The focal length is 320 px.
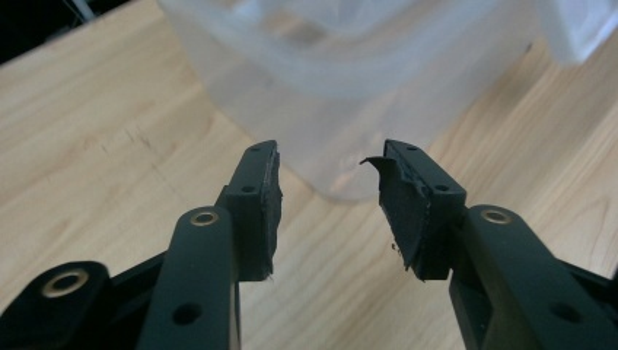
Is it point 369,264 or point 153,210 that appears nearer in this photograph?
point 369,264

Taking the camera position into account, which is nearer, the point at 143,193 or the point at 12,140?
the point at 143,193

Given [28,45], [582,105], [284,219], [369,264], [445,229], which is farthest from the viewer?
[28,45]

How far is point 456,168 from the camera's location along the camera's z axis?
0.197 m

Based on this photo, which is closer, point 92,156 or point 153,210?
point 153,210

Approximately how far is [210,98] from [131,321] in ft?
0.706

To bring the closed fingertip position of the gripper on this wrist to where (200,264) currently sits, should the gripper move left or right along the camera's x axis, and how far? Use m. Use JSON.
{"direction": "left", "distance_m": 0.031}

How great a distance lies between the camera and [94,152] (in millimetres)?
240

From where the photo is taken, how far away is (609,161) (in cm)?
18.7

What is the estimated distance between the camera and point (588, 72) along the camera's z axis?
229 mm

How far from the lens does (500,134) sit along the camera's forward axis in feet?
0.679

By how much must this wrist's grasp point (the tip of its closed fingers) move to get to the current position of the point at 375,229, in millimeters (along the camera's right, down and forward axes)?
(28, 29, 70)

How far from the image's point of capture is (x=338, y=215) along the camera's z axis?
0.620 ft

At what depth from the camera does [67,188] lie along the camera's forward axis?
0.732 ft

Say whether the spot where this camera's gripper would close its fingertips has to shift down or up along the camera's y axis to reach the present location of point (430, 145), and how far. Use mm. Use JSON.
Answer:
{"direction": "up", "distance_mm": 22}

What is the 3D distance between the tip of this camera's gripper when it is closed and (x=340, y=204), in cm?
8.2

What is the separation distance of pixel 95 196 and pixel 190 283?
0.204m

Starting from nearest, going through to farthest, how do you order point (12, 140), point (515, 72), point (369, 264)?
point (369, 264), point (515, 72), point (12, 140)

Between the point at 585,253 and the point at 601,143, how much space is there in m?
0.078

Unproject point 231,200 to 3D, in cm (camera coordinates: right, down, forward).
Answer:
(-2.0, 0.6, 8.0)

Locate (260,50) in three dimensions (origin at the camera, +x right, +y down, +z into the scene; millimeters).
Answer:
(-19, -50, 125)

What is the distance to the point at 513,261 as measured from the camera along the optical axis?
61 millimetres

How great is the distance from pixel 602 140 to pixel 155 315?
0.257 meters

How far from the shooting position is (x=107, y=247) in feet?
0.637

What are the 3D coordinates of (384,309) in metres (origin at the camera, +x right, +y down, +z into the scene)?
(0.037, 0.067, 0.158)

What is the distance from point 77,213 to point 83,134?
7.6cm

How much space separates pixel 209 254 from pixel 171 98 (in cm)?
23.7
